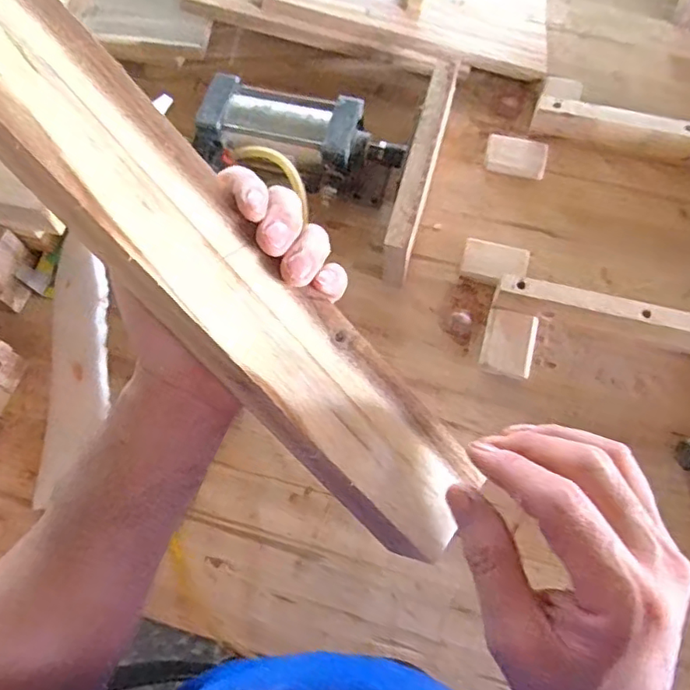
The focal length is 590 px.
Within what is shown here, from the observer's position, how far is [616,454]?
10.54 inches

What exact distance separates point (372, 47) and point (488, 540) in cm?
63.6

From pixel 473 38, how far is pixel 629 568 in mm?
693

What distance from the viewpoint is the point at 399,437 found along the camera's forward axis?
12.50 inches

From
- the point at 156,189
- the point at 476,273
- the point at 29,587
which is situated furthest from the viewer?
the point at 476,273

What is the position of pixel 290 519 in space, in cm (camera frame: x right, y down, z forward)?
(-5.1, 16.6, 55.8)

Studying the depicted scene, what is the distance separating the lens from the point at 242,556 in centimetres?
55.3

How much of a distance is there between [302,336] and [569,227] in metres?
0.49

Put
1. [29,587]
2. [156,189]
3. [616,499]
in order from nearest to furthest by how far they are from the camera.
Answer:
[616,499] → [156,189] → [29,587]

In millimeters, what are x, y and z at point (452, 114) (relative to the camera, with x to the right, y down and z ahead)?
(132, -283, 722)

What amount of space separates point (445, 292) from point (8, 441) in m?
0.48

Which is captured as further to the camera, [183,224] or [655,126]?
[655,126]

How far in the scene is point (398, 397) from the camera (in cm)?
32.2

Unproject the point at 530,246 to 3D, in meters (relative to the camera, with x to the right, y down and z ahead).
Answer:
(0.213, -0.113, 0.676)

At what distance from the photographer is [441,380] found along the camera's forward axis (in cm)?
60.7

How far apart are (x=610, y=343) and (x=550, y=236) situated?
0.14 metres

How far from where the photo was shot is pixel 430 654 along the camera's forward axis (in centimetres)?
50.3

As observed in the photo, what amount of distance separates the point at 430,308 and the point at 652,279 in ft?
0.83

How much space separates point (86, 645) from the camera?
31.4cm

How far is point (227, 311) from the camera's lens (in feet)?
0.93

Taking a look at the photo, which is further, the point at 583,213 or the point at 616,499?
the point at 583,213

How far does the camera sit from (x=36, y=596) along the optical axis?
30.8 cm

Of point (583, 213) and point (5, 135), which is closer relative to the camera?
point (5, 135)
